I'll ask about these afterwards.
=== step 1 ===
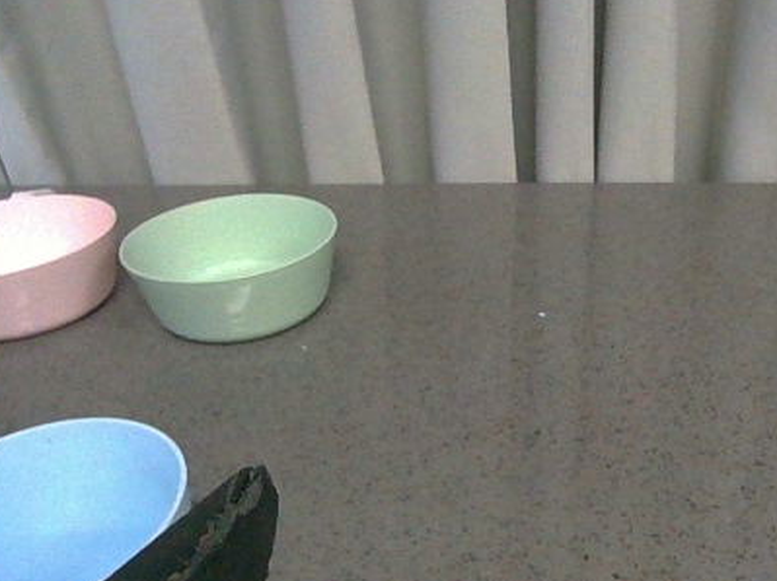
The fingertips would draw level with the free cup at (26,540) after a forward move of 9.2 cm.
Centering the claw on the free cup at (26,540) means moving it 15.5 cm to the left and 11.1 cm down.
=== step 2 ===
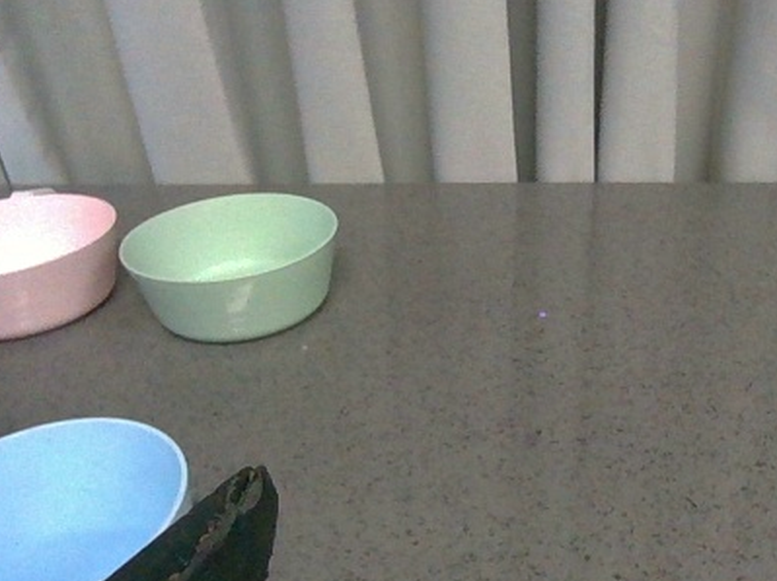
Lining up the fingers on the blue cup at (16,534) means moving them 15.7 cm to the left and 10.7 cm down.
